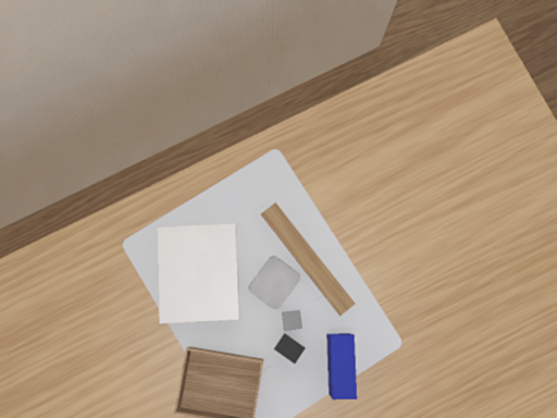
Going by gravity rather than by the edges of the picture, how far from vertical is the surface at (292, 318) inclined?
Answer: 90 degrees
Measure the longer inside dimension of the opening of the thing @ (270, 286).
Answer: 65 mm
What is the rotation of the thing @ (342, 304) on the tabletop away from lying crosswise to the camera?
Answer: 52 degrees
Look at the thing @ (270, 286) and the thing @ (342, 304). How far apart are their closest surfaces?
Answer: 9 mm
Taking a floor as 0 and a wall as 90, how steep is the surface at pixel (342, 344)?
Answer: 0 degrees
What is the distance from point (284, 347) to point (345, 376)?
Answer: 101 mm
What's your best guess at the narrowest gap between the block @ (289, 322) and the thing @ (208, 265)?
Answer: 63 mm
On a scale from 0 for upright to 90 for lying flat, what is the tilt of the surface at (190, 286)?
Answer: 90 degrees
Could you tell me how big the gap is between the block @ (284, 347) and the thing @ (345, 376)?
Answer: 33 mm
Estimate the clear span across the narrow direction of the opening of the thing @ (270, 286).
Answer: 55 mm
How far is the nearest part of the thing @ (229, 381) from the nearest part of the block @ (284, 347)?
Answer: 21 mm
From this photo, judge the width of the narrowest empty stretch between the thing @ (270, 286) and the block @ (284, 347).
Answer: 36 mm
